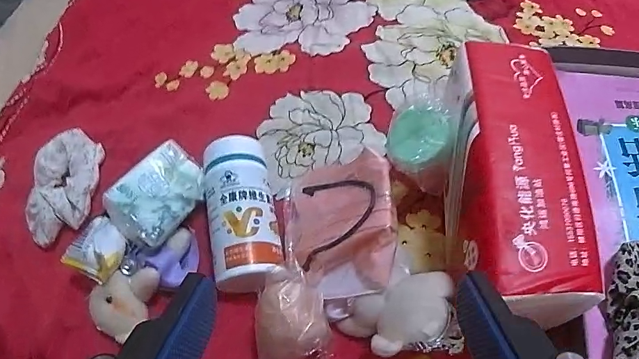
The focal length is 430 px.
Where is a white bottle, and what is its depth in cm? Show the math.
Position in the image: (241, 212)
Endpoints: (207, 218), (273, 210)
Size in the image = √((273 - 207)² + (218 - 210)²) = 66 px
Physical size ≈ 4.6 cm
Distance from the camera = focal length · physical size / size in the image = 430 · 4.6 / 66 = 30.0 cm
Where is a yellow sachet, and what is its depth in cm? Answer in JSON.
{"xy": [94, 255], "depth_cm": 26.2}
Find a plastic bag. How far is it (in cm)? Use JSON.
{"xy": [290, 323], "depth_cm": 22.0}
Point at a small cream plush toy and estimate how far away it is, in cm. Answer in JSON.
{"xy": [119, 304], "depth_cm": 25.9}
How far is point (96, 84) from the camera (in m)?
0.421
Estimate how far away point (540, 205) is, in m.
0.207
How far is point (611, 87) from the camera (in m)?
0.335
